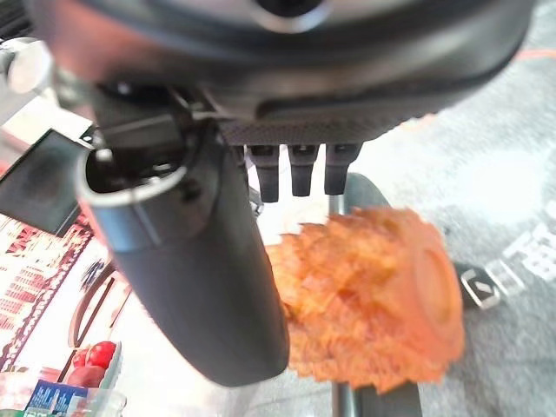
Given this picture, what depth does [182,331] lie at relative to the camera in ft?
0.204

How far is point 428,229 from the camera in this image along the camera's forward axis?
147 millimetres

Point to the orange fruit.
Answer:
[374,304]

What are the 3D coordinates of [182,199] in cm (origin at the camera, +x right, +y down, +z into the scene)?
(-1.7, -0.3, 4.6)

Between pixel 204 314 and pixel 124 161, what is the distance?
3.7 centimetres

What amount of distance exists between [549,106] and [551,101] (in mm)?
11

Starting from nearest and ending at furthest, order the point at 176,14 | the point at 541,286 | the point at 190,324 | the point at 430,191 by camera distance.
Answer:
1. the point at 176,14
2. the point at 190,324
3. the point at 541,286
4. the point at 430,191

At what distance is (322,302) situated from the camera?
0.114 meters

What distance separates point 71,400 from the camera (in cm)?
37.2

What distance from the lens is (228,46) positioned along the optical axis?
42mm

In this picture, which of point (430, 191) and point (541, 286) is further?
point (430, 191)

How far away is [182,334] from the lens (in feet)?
0.207

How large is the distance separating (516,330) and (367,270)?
0.388 meters

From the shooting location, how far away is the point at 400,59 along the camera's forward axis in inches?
1.75

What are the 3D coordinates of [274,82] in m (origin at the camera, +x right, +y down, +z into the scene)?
(-0.001, -0.024, 0.047)

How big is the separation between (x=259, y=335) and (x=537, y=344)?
1.439ft

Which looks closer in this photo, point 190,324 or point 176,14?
point 176,14

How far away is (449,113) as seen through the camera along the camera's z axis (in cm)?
58.6
